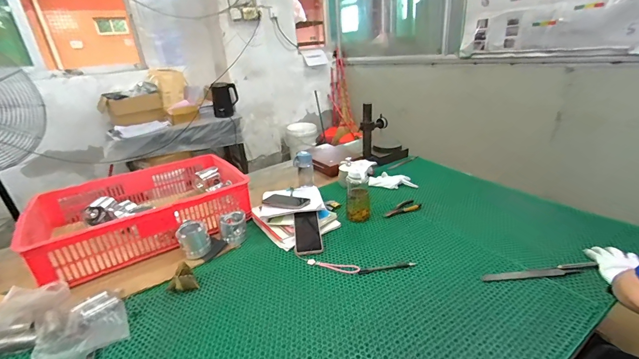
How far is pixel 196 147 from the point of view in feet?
7.867

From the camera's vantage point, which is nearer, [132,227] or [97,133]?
[132,227]

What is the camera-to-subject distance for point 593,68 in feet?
5.708

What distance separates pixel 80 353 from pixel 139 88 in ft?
6.606

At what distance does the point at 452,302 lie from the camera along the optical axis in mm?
680

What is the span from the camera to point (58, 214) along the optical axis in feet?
3.439

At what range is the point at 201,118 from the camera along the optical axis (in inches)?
85.86

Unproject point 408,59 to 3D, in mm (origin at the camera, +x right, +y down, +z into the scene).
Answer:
(762, -1026, 2607)

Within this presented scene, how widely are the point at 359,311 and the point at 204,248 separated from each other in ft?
1.616

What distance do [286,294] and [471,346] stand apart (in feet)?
1.328

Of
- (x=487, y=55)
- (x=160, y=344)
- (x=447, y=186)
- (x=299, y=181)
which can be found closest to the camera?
(x=160, y=344)

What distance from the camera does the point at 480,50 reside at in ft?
7.056

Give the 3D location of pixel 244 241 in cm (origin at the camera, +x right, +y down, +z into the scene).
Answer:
(-23.3, 19.2, 95.3)

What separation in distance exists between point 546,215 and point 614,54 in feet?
4.306

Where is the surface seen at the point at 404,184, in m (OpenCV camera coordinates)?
(0.336, 0.018, 1.209)

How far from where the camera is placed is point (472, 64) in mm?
2264

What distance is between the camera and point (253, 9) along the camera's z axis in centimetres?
239.0

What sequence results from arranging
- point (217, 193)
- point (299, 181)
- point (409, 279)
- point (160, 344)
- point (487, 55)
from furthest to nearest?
point (487, 55), point (299, 181), point (217, 193), point (409, 279), point (160, 344)

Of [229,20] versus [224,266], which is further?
[229,20]

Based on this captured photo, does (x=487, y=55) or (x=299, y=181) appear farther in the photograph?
(x=487, y=55)

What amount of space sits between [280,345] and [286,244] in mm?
320

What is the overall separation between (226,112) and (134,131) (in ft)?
2.172

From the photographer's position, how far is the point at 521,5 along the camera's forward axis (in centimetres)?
186.4
